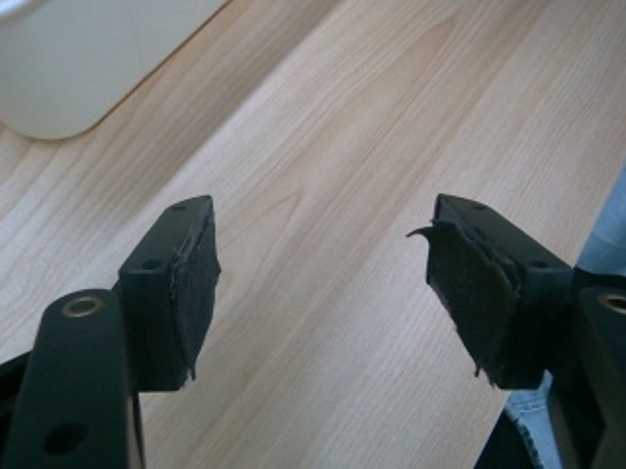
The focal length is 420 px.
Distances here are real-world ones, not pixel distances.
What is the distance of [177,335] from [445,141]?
0.587 feet

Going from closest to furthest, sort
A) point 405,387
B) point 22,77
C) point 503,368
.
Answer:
point 503,368 → point 22,77 → point 405,387

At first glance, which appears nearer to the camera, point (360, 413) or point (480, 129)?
point (360, 413)

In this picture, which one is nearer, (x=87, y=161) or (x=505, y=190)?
(x=87, y=161)

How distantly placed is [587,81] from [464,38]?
0.075 metres

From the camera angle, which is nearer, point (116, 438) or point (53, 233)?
point (116, 438)

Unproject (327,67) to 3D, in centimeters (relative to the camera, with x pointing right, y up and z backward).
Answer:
(0.7, 8.6, -21.7)

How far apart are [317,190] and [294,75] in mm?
63

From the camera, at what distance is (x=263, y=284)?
0.178 meters

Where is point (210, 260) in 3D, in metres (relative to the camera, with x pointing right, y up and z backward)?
(-0.023, -0.006, -0.095)

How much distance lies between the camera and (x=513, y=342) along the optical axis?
3.08 inches

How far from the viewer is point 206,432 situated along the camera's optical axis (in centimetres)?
15.7

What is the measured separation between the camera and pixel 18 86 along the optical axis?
13.6cm

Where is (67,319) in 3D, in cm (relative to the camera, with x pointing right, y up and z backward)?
(-4.0, -1.4, -6.6)

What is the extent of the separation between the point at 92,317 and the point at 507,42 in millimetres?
260

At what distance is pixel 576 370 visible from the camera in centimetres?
7.2

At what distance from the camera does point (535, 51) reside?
0.245 m

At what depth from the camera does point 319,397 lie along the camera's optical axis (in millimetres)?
168

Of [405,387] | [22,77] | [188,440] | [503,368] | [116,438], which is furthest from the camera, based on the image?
[405,387]

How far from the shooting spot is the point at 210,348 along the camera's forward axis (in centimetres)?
16.6

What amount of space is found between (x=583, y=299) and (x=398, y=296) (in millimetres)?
115

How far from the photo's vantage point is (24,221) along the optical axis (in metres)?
0.167

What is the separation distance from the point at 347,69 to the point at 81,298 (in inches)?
7.28
